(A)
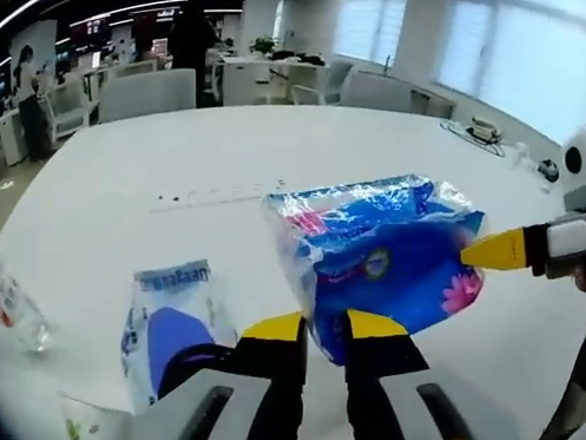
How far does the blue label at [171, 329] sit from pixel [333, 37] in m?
4.716m

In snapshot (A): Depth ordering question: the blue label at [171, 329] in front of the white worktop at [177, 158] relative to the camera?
Yep

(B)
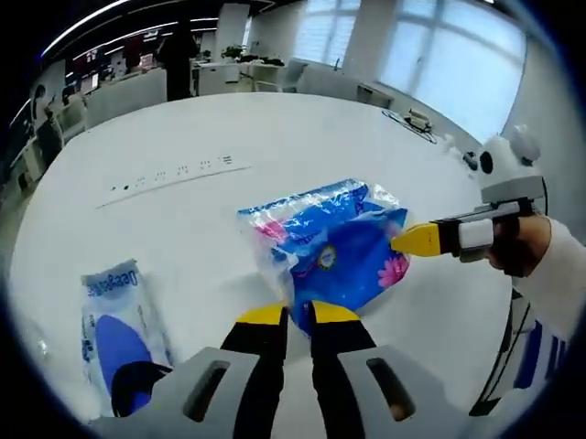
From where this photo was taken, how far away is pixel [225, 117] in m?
0.466m

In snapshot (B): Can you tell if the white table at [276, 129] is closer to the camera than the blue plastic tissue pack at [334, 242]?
Nope

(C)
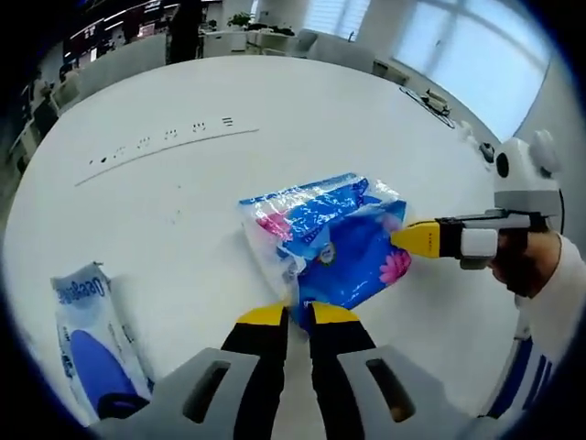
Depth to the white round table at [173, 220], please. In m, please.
0.148m

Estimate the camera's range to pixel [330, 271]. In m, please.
0.137m

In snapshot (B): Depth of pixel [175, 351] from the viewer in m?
0.120m

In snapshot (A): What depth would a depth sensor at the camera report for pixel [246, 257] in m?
0.326m

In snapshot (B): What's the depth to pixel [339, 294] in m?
0.139m

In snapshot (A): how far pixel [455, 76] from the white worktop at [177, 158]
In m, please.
2.588m

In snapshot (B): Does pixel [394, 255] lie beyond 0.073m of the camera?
Yep

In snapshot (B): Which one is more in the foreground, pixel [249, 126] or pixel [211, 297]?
Pixel [211, 297]

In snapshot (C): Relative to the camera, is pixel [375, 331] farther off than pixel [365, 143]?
Nope

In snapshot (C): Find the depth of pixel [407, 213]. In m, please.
0.222m

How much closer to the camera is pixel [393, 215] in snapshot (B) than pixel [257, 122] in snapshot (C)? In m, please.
0.096m

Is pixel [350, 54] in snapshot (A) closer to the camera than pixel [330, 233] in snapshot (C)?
Nope

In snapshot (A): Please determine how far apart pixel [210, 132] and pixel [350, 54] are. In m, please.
3.628m

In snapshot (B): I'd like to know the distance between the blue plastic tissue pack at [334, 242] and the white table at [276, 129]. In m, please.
0.404m

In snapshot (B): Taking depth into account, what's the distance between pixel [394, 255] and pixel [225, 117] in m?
0.530m

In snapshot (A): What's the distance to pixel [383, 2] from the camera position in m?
2.264m

